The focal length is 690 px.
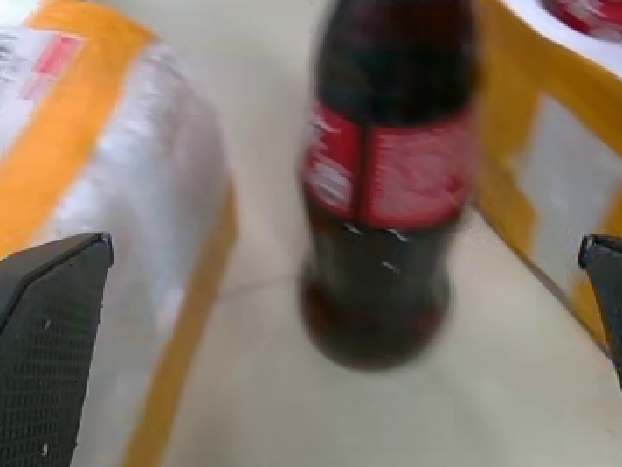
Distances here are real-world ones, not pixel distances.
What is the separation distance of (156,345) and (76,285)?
0.133 metres

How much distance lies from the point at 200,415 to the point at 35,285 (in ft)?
0.595

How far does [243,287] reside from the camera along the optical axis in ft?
0.949

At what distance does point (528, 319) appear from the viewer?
279mm

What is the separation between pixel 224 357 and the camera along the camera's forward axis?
0.871 ft

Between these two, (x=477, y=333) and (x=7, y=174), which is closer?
(x=7, y=174)

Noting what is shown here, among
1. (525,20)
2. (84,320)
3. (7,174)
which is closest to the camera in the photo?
(84,320)

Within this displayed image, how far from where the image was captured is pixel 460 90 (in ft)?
0.602

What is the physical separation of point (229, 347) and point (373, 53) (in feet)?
0.450

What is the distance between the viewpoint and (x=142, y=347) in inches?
8.17

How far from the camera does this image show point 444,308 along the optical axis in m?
0.268

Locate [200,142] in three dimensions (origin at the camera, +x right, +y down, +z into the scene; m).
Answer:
(-0.039, -0.032, 0.241)

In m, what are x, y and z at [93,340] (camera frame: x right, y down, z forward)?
(-0.030, 0.015, 0.096)

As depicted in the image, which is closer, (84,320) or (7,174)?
(84,320)

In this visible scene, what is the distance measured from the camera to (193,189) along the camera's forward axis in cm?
23.8

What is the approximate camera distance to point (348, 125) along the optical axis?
7.44 inches

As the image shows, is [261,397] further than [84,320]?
Yes

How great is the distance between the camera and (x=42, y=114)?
196 mm

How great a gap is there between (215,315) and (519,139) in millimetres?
136

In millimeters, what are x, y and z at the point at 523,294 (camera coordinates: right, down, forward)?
(86, 25, 286)

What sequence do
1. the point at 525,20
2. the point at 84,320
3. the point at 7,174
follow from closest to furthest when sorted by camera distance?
the point at 84,320
the point at 7,174
the point at 525,20

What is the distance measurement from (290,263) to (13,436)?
0.231 meters
